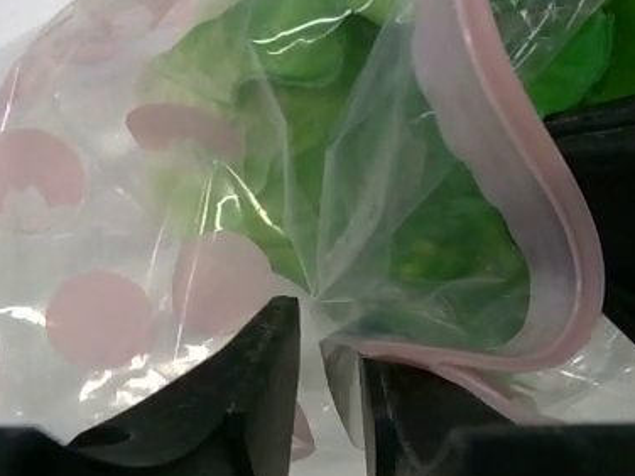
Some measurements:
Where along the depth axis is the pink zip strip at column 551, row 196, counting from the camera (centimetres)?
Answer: 9.7 centimetres
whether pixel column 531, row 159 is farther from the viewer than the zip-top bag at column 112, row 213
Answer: nope
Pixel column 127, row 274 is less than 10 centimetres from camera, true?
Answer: nope
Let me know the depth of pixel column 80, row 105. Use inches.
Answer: 10.7 inches
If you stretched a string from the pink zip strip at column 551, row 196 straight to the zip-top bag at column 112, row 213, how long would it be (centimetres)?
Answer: 20.0 centimetres
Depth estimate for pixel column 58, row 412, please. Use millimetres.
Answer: 255 millimetres
